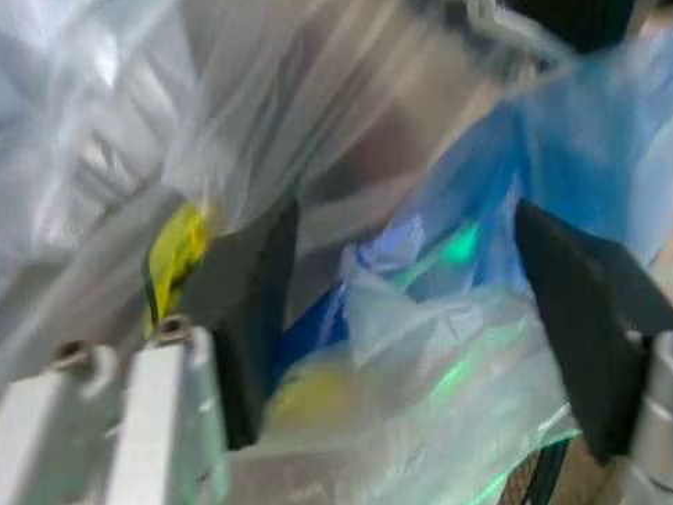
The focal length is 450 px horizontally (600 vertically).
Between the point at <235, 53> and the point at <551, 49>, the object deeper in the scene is the point at <235, 53>.
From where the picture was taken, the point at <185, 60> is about 169 mm away.
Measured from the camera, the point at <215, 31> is 167 mm away.
